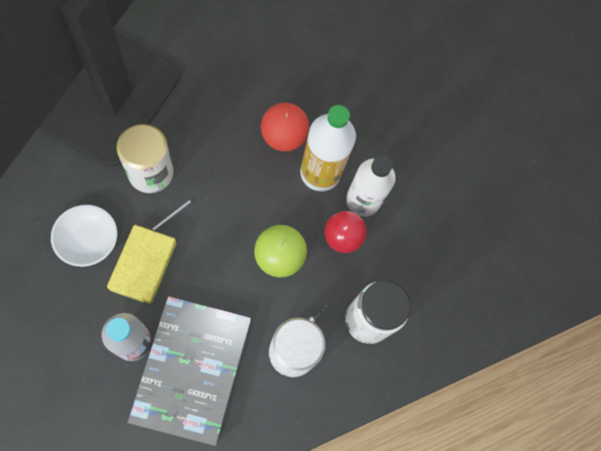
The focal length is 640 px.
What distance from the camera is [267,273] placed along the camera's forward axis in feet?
3.256

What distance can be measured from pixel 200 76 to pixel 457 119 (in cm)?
46.5

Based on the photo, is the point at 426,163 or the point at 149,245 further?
the point at 426,163

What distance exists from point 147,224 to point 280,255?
0.234m

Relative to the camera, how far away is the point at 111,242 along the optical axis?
100.6 centimetres

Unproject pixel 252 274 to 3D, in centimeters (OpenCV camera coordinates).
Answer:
(-7.8, 7.9, 102.6)

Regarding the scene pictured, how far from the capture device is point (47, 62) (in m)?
0.861

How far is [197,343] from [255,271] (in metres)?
0.149

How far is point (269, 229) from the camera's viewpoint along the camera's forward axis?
989 mm

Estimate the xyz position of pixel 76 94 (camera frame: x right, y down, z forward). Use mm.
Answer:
(-381, -223, 1084)

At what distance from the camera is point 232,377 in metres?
0.948

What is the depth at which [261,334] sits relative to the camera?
0.999 m

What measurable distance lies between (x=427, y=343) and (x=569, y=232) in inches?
12.78

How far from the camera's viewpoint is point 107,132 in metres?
1.068

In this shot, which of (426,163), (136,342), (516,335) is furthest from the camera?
(426,163)

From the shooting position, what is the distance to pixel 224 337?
96.5 cm

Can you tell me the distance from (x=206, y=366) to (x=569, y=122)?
30.60 inches

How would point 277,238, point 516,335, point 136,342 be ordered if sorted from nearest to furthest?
point 136,342 → point 277,238 → point 516,335

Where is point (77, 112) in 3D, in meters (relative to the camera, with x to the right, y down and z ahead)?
(-0.376, -0.190, 1.074)

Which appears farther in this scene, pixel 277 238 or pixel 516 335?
pixel 516 335

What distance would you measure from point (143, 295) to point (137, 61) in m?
0.421

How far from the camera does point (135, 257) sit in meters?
0.989
